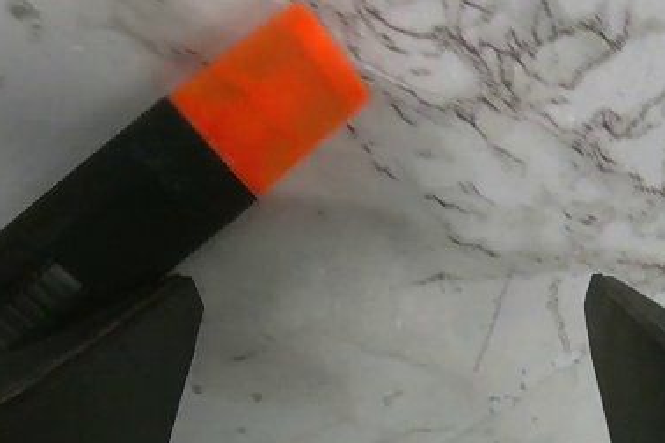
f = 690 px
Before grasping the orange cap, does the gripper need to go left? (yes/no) Yes
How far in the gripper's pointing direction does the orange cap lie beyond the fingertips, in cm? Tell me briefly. Along the tool axis, the orange cap sits beyond the tool tip by 2.3 centimetres.
